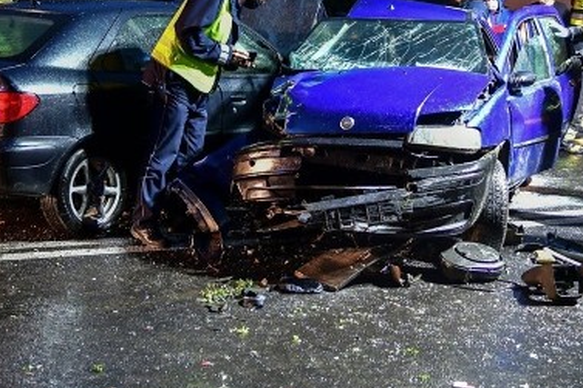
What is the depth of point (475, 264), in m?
6.215
